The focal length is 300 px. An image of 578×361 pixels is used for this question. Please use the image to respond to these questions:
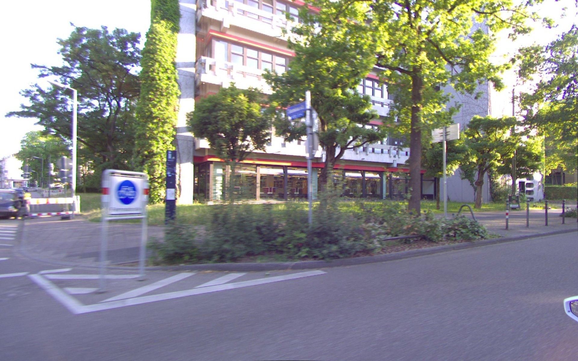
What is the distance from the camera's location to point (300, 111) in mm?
6863

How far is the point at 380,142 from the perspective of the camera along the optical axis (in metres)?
27.7

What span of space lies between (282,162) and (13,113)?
925 inches

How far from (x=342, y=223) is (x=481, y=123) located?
1968 cm

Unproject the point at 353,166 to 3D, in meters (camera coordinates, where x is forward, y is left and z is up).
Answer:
(27.27, -5.73, 1.41)

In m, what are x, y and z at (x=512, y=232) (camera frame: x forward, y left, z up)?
(9.21, -6.88, -1.49)

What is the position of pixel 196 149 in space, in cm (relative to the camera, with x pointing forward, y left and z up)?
(2067, 662, 220)

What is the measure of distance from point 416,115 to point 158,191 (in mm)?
15924

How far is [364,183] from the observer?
31408 mm

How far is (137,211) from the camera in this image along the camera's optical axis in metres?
4.92

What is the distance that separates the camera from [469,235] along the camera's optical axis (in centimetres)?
808

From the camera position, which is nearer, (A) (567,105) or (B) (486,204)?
(A) (567,105)

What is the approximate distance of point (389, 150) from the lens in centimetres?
2823

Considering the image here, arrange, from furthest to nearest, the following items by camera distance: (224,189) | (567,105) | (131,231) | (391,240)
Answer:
(567,105), (131,231), (391,240), (224,189)

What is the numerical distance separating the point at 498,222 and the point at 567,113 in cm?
1011

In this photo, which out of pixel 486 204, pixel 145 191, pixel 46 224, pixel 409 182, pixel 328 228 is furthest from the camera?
pixel 486 204

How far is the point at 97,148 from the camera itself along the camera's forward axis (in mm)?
28623

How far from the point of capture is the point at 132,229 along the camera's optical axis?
393 inches

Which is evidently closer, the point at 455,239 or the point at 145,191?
the point at 145,191

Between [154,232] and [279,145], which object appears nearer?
[154,232]

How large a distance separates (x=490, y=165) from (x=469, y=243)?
22602mm

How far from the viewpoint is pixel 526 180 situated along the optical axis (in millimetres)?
32758

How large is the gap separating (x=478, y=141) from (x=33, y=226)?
81.9 ft
